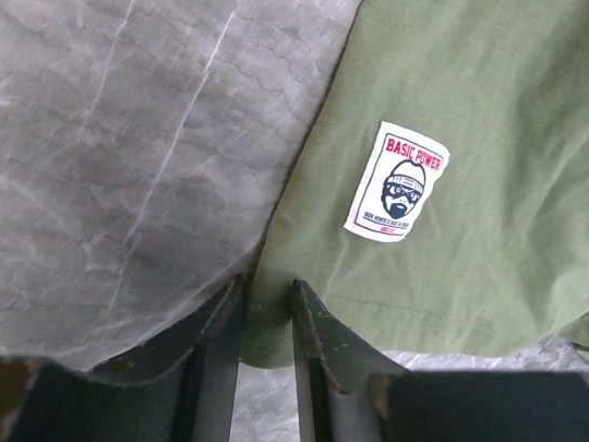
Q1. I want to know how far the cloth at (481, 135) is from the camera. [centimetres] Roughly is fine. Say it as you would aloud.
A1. eighteen centimetres

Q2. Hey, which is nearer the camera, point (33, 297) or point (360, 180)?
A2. point (33, 297)

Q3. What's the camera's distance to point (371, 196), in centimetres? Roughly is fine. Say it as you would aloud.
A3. sixteen centimetres

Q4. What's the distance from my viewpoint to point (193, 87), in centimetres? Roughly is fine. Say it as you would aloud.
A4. twelve centimetres

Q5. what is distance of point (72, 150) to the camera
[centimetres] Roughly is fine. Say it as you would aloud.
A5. eleven centimetres

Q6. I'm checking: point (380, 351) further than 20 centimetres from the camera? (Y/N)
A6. N

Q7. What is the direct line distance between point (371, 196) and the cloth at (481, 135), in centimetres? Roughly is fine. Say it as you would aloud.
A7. six centimetres

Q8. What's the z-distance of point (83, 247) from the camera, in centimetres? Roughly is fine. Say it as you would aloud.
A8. twelve centimetres

